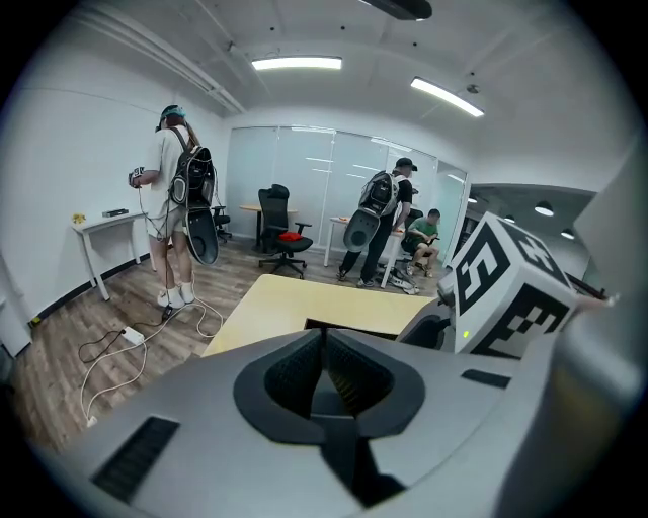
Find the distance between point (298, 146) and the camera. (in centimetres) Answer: 261.1 cm
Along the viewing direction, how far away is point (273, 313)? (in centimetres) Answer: 27.7 cm
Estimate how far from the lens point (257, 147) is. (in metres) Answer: 2.614 m
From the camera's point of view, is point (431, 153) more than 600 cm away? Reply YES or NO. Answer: NO
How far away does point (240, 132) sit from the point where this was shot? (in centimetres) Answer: 248.8 cm
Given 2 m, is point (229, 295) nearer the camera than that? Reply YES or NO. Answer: YES
